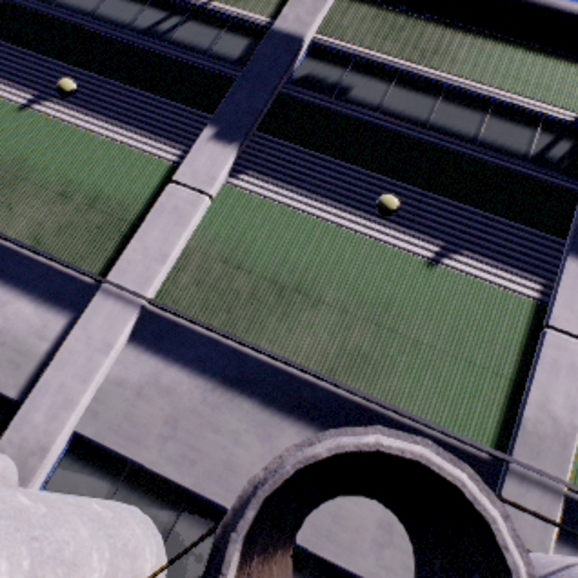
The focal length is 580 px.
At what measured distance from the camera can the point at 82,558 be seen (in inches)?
263

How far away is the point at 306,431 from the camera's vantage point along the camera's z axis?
1040 cm

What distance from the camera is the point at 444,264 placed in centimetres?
1130

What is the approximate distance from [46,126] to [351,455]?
12.0 metres

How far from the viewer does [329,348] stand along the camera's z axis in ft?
35.7

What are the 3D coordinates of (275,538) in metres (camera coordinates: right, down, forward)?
(-0.12, 2.41, 6.03)

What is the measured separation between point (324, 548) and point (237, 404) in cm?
272

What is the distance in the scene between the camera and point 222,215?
39.7 feet

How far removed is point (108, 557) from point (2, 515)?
2.20 meters

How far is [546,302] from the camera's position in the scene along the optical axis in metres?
10.8

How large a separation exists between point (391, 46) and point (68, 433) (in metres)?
10.8

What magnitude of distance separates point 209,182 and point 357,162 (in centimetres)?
318

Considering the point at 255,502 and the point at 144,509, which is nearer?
the point at 255,502

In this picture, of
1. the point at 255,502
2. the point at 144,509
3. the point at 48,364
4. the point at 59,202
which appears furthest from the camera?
the point at 59,202

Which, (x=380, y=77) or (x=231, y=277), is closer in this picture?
(x=231, y=277)

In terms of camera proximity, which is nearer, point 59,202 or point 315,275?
point 315,275

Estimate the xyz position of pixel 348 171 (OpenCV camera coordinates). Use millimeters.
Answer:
(1283, -2569, 12255)

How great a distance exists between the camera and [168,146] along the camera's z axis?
42.2ft

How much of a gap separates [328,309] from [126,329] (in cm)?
378

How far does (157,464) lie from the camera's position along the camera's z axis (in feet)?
34.2

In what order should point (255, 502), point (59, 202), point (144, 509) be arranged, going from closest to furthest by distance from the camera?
point (255, 502) < point (144, 509) < point (59, 202)

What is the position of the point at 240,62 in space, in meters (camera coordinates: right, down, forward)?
(-1.17, -5.57, 13.78)

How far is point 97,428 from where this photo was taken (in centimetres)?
1073
